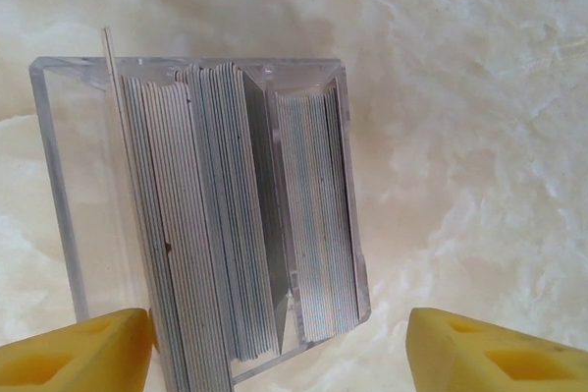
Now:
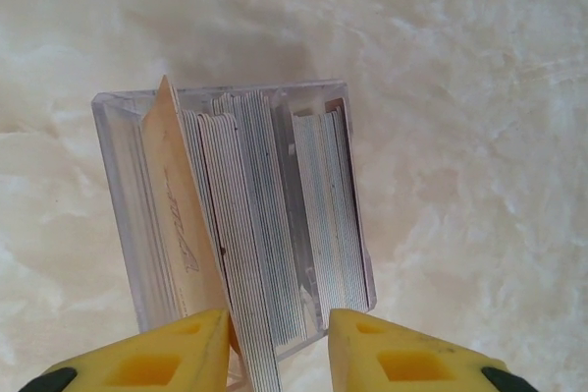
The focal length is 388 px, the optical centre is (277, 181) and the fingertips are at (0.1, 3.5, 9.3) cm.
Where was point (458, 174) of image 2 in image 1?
[496, 155]
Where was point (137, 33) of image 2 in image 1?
[154, 7]
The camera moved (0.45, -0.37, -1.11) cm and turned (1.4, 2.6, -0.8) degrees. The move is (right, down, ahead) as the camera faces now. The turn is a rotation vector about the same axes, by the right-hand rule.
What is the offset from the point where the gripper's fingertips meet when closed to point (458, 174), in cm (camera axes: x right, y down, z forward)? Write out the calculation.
In image 1: (496, 155)
Lens distortion: small
Without the rotation = (496, 155) rotated by (-1.4, -2.6, 0.8) degrees = (473, 168)
Parallax in x = 473 - 458 = 15 px
Pixels from centre = 473 - 277 = 196 px
Depth = (focal length × move right - pixels from centre × move ahead) / parallax = (388 × 0.45 - 196 × (-1.11)) / 15 = (174.6 - (-217.56)) / 15 = 392.16 / 15 = 26.1 cm
Right of the camera = (x - centre x) × depth / focal length = (458 - 277) × 26.1 / 388 = 12.2 cm
Down from the camera = (y - centre y) × depth / focal length = (174 - 181) × 26.1 / 388 = -0.5 cm
From the fingertips = (right, down, depth) - fingertips = (12.2, -0.5, 26.1) - (0.1, 3.5, 9.3) = (12.1, -4.0, 16.8) cm
Between the fingers? no
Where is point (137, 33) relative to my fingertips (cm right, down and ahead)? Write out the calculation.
In image 1: (154, 7)
Lens distortion: small
Without the rotation = (154, 7) rotated by (-1.4, -2.6, 0.8) degrees = (138, 14)
Parallax in y = 14 - 33 = -19 px
Pixels from centre = 14 - 181 = -167 px
Depth = (focal length × move down - pixels from centre × move ahead) / parallax = (388 × (-0.37) - (-167) × (-1.11)) / (-19) = (-143.56 - 185.37) / (-19) = -328.93 / (-19) = 17.3 cm
Right of the camera = (x - centre x) × depth / focal length = (137 - 277) × 17.3 / 388 = -6.2 cm
Down from the camera = (y - centre y) × depth / focal length = (33 - 181) × 17.3 / 388 = -6.6 cm
From the fingertips = (right, down, depth) - fingertips = (-6.2, -6.6, 17.3) - (0.1, 3.5, 9.3) = (-6.3, -10.1, 8.0) cm
Between the fingers? no
